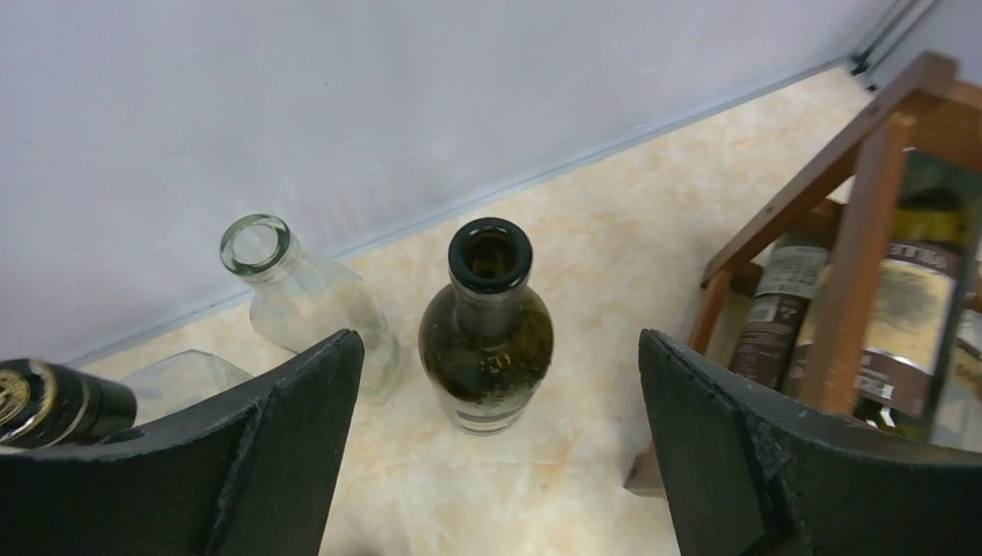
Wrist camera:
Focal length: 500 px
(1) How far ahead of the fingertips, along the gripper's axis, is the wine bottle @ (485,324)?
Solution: 37 millimetres
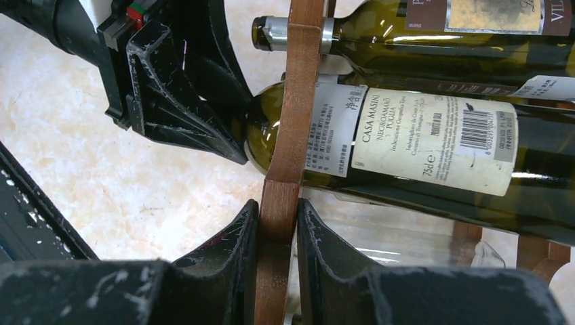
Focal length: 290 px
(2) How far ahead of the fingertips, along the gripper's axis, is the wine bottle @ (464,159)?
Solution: 20 millimetres
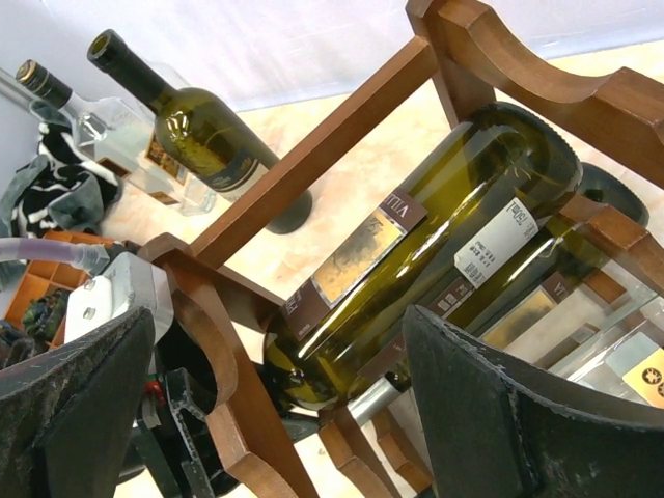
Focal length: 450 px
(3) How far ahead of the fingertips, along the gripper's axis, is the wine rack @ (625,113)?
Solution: 62 millimetres
